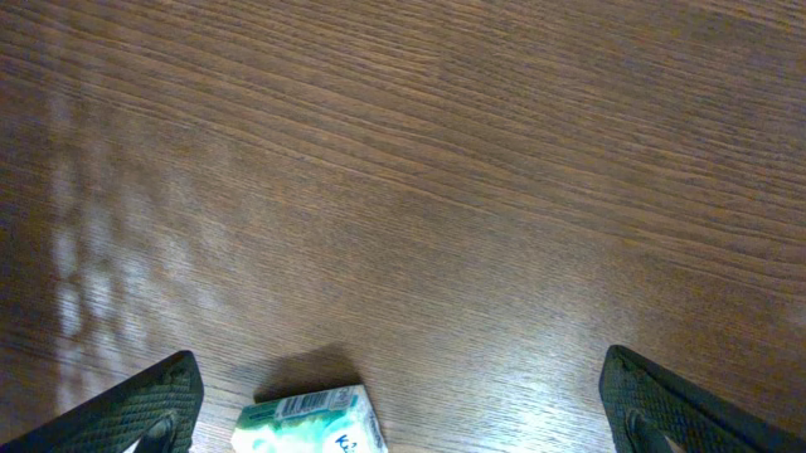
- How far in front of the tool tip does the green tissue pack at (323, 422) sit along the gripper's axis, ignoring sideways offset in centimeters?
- 7.4 centimetres.
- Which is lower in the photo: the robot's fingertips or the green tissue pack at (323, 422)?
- The green tissue pack at (323, 422).
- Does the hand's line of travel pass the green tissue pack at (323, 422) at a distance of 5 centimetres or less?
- No.
